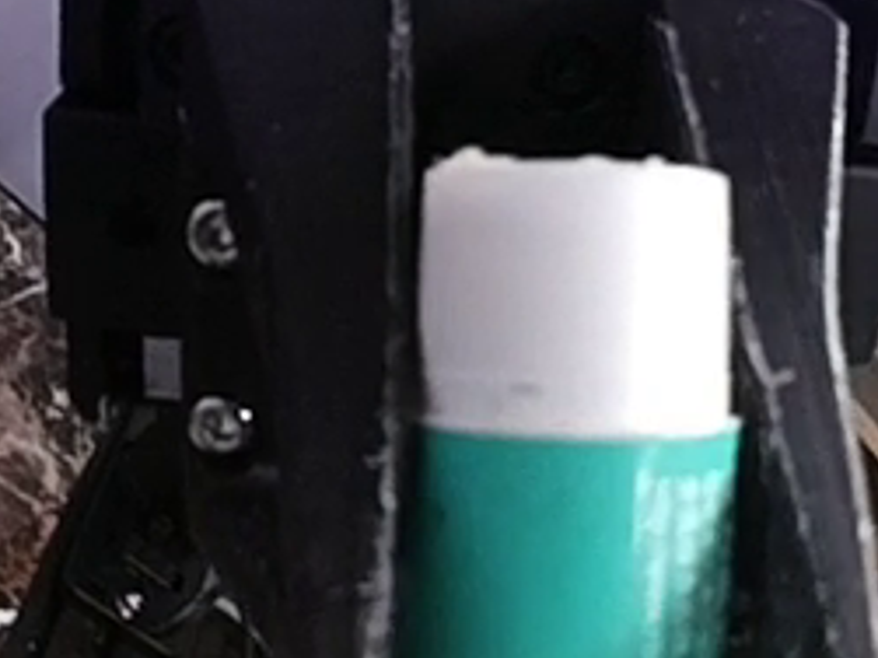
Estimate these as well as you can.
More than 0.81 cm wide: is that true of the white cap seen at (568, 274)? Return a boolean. True
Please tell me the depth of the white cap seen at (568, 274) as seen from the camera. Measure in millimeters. 72 mm from the camera.
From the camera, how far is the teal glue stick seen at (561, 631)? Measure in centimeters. It's about 6.9 cm away.
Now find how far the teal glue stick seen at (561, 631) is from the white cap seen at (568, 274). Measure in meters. Roughly 0.022 m.
